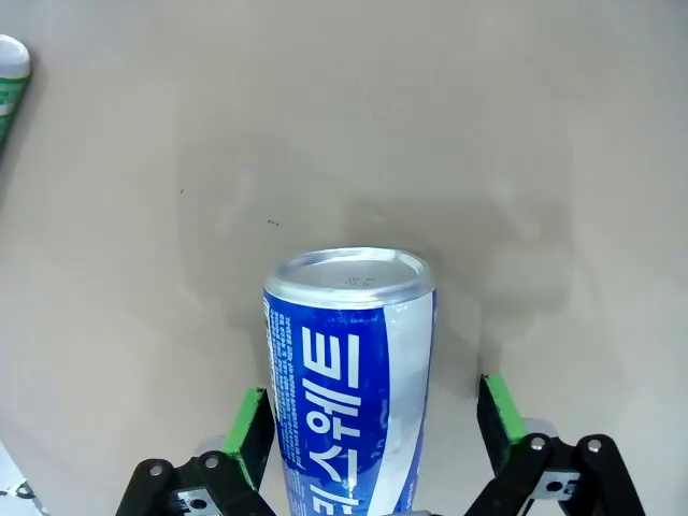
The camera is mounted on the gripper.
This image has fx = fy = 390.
viewer distance to the spot at pixel (414, 75) (cm) = 11.8
viewer distance to the spot at pixel (63, 197) (cm) = 14.4
viewer distance to the spot at pixel (575, 100) (cm) = 11.2
viewer distance to the spot at pixel (110, 363) (cm) = 16.4
viewer distance to the spot at pixel (300, 139) (cm) = 12.8
